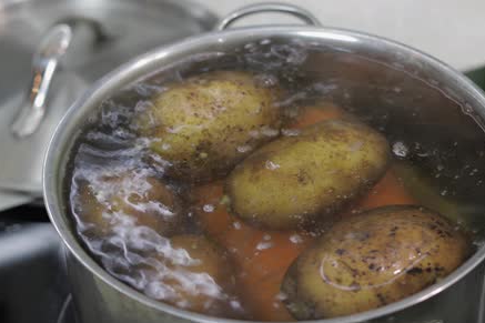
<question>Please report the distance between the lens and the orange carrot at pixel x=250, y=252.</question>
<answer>Around 22.1 in</answer>
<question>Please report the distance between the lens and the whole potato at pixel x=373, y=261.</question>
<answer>Around 21.2 in</answer>
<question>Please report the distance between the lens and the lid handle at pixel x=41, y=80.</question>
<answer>Around 32.8 in</answer>
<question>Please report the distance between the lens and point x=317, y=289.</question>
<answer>Around 21.1 in</answer>
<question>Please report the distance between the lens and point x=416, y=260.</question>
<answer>Around 21.1 in</answer>
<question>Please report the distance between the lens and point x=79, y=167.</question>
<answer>Around 23.8 in</answer>
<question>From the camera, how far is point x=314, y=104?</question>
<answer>Around 24.8 in</answer>
